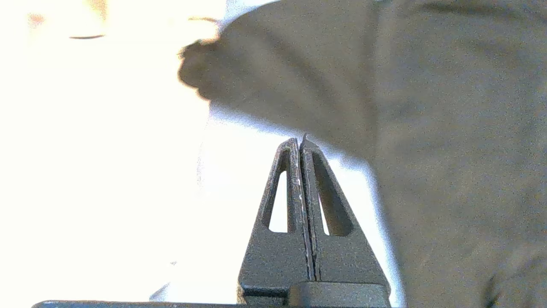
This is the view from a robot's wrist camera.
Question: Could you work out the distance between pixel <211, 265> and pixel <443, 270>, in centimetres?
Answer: About 31.8 centimetres

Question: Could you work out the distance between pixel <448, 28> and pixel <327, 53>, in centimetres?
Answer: About 18.5 centimetres

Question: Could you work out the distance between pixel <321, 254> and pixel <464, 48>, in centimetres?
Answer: About 44.7 centimetres

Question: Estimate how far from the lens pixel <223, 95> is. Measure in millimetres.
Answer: About 368 millimetres

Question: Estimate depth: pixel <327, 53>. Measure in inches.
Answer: About 14.4 inches

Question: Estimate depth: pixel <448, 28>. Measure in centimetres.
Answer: About 39.1 centimetres

